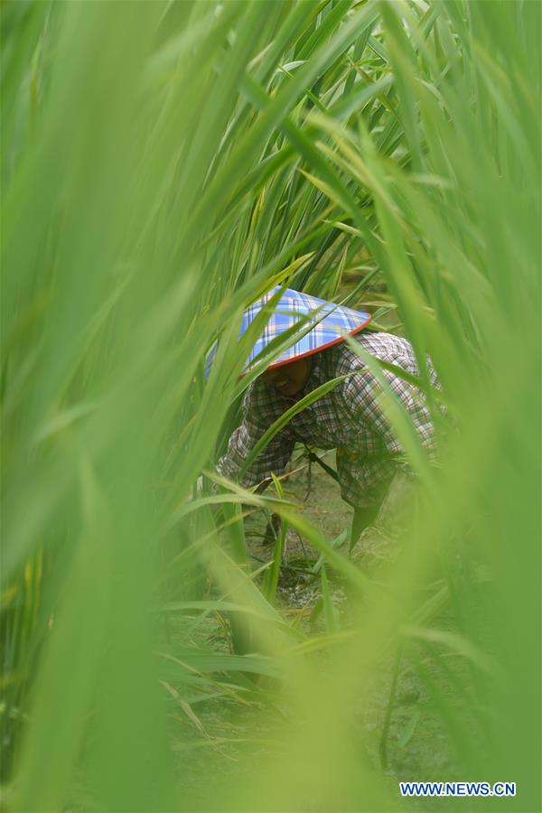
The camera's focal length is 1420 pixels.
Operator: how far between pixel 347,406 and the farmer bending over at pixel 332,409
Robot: 0.2 ft
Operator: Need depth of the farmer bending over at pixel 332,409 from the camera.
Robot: 12.3 ft
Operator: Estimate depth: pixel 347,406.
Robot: 12.1 ft
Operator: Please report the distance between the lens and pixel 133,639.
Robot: 5.7 ft
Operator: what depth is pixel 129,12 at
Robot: 5.8 ft
